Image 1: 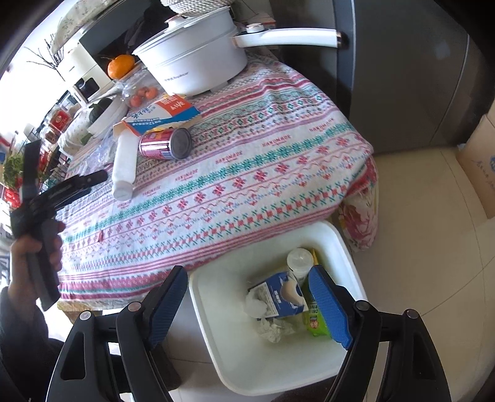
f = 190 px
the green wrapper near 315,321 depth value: 31.6 centimetres.
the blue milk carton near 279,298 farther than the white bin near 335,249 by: 10.6 centimetres.
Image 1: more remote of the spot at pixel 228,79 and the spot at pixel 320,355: The spot at pixel 228,79.
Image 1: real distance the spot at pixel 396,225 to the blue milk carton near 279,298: 39.8 centimetres.
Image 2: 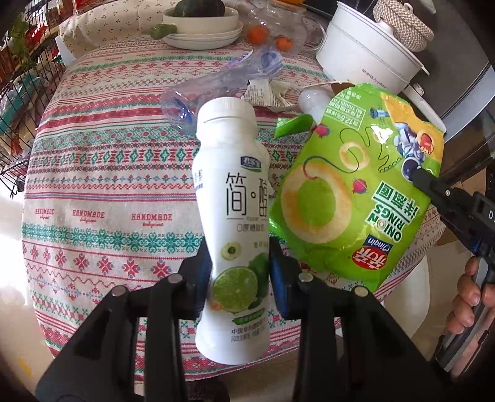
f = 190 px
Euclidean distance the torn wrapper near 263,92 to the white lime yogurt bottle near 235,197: 19.1 centimetres.
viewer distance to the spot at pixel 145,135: 19.2 centimetres.
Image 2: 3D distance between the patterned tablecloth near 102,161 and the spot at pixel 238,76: 19.0 centimetres.
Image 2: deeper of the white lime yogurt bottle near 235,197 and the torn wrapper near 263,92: The torn wrapper.
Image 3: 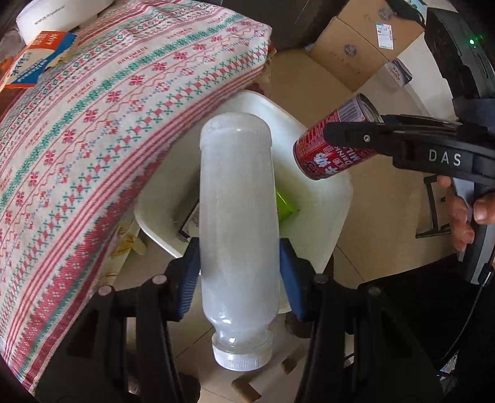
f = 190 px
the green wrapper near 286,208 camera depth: 34.8 centimetres.
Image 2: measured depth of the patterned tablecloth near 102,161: 16.9 centimetres.
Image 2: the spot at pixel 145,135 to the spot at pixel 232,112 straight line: 13.8 centimetres.
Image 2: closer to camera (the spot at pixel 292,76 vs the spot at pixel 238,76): The spot at pixel 238,76.
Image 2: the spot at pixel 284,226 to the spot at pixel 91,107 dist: 29.5 centimetres.
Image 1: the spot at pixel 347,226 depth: 34.2 centimetres.
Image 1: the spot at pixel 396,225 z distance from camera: 42.8 centimetres.
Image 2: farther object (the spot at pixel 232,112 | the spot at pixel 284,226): The spot at pixel 284,226.
